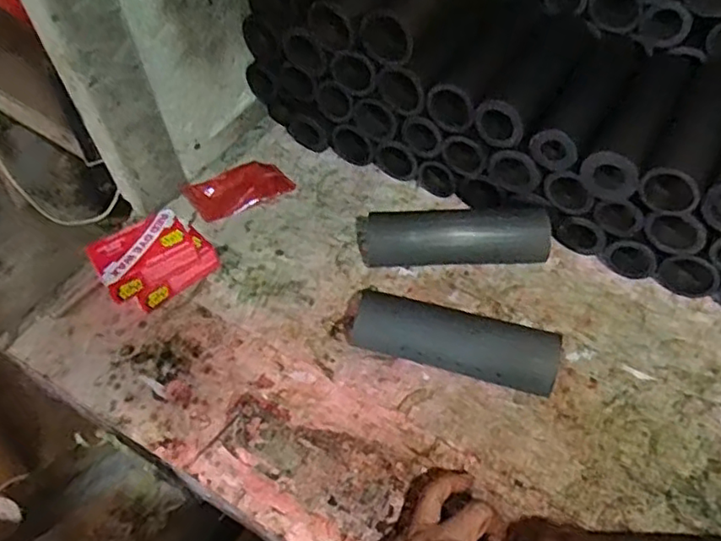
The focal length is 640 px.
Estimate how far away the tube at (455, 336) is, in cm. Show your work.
Opposite edges: (354, 316), (558, 367)
Physical size ≈ 19.0 cm
Size in the image = sqrt((558 - 354)^2 + (367 - 316)^2) = 210 px
Depth = focal length * physical size / size in the image = 640 * 19.0 / 210 = 57.9 cm
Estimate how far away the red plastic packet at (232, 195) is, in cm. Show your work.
Opposite edges: (193, 206), (282, 172)
Physical size ≈ 11.3 cm
Size in the image = sqrt((282 - 193)^2 + (206 - 172)^2) = 95 px
Depth = focal length * physical size / size in the image = 640 * 11.3 / 95 = 76.1 cm
